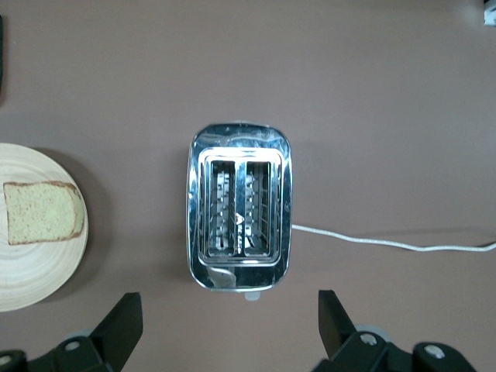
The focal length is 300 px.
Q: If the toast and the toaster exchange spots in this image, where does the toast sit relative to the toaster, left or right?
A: Right
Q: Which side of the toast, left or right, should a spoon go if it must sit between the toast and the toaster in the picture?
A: Right
